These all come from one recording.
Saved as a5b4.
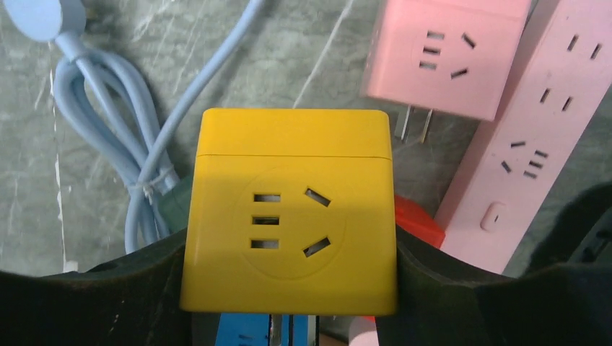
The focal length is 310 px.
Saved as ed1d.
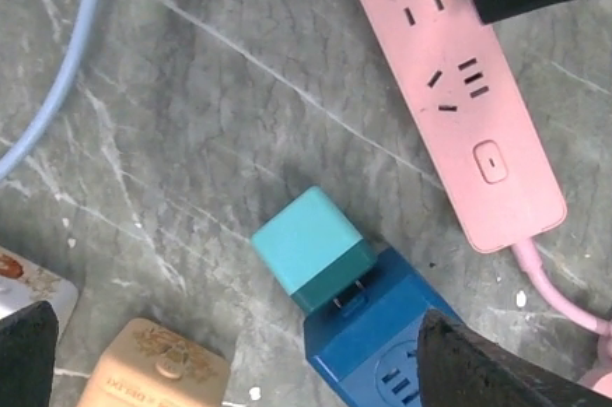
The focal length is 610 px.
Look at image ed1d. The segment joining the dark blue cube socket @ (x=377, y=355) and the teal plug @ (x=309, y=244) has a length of 56 millimetres.
